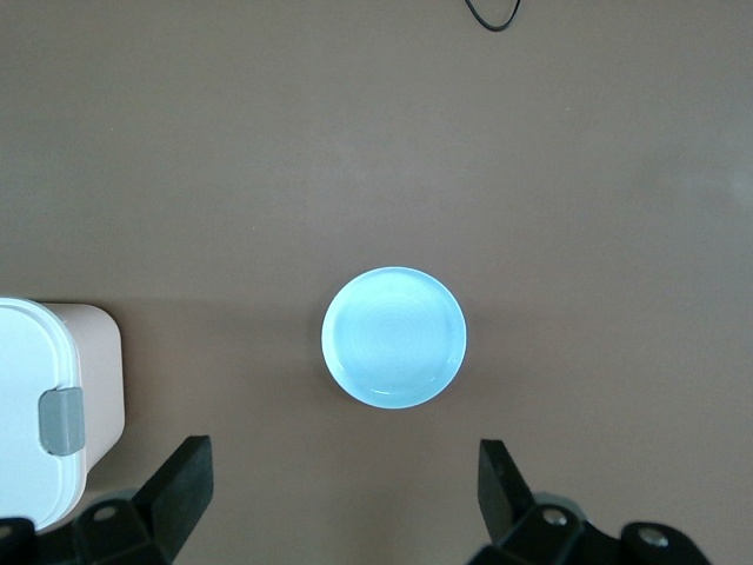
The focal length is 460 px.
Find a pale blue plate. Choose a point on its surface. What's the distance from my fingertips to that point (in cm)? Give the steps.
Where the fingertips would meet: pixel (349, 450), depth ≈ 16.4 cm
Pale blue plate: pixel (393, 330), depth ≈ 58.9 cm
Ahead = object depth - fingertip depth = 58.9 - 16.4 = 42.5 cm
Right of the fingertips ≈ 2.9 cm
Down from the fingertips ≈ -0.1 cm
Total distance = sqrt(ahead^2 + right^2 + down^2) = sqrt(42.5^2 + 2.9^2 + (-0.1)^2) = 42.6 cm
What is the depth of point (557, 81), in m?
0.566
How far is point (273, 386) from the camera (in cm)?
59.8
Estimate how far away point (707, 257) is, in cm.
59.3
